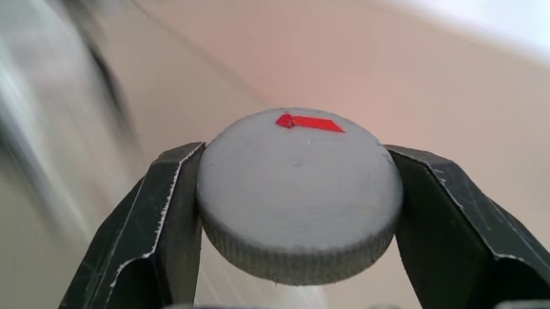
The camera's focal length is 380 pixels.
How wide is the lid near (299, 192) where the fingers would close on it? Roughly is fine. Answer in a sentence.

The true width of the lid near (299, 192) is 4 centimeters.

